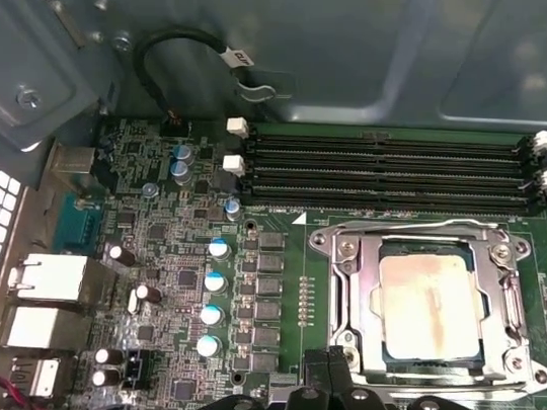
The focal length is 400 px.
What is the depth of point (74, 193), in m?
0.182
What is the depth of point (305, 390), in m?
0.112
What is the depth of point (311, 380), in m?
0.129
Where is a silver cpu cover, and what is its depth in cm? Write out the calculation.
Position in the image: (427, 319)
Opposite edges: (331, 313), (523, 309)
Span in pixels = √((523 - 331)² + (313 - 309)²) = 192 px
True span ≈ 8.2 cm
Depth = focal length × true span / span in pixels = 400 × 8.2 / 192 = 17.1 cm
